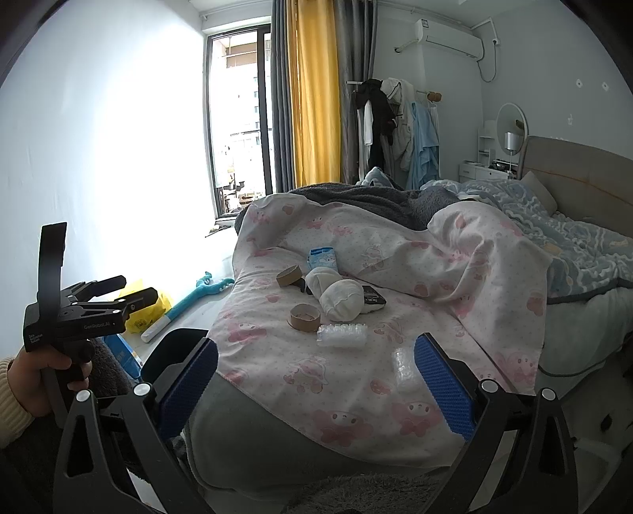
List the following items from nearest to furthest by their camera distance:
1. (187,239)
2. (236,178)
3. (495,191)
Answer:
1. (495,191)
2. (187,239)
3. (236,178)

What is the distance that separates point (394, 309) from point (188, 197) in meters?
2.042

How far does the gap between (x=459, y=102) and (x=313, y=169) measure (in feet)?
5.890

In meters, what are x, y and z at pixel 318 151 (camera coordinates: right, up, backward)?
(0.023, 1.038, -2.021)

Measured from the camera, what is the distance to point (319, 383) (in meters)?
0.271

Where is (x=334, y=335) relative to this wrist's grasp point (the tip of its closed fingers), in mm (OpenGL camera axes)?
(24, -55, -184)

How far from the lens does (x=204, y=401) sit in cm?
26.6

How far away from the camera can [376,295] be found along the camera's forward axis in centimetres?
42.0

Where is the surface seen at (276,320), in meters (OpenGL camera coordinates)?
(-0.063, -0.086, -0.381)

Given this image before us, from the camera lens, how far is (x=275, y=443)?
0.222 m

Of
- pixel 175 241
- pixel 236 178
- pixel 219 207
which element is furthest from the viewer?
pixel 236 178

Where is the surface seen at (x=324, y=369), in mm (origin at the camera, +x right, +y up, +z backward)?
(11, -129, -284)

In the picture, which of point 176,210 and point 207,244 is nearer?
point 176,210

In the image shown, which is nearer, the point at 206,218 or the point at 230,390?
the point at 230,390

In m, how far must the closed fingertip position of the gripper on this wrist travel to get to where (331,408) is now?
0.176

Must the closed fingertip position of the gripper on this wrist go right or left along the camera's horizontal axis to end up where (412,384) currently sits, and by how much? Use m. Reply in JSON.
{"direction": "right", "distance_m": 0.113}

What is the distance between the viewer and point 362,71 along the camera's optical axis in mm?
1694

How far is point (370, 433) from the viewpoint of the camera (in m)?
0.230

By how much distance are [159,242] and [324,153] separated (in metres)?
1.579

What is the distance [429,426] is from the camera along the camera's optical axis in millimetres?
222

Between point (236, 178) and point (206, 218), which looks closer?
point (206, 218)

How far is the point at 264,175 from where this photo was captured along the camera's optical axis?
2407 millimetres

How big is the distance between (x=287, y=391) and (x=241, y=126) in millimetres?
2973

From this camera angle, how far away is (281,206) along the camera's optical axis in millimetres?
636

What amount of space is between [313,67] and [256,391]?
238.3 centimetres

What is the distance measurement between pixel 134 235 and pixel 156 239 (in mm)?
245

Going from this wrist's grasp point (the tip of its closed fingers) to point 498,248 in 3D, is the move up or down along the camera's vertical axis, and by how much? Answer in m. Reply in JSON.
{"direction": "up", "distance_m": 0.060}
